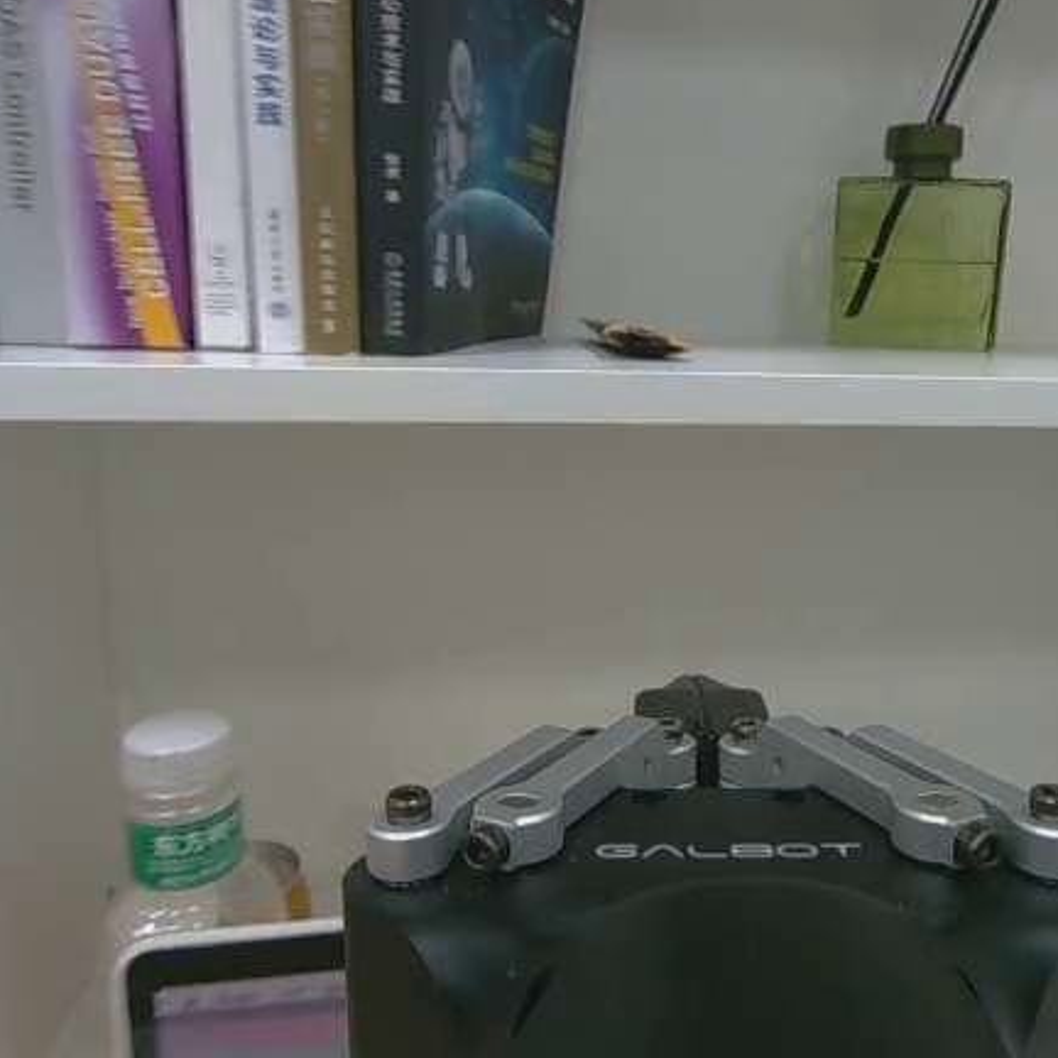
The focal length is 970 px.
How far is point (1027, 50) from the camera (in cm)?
56.9
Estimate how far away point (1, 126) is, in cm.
34.5
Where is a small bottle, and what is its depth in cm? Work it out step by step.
Position in the image: (919, 231)
Endpoints: (836, 232), (1004, 242)
Apparent size = sqrt((1004 - 836)**2 + (242 - 232)**2) = 168 px
Physical size ~ 8.9 cm
Distance from the camera = focal length * physical size / apparent size = 970 * 8.9 / 168 = 51.4 cm
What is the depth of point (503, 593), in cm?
58.2
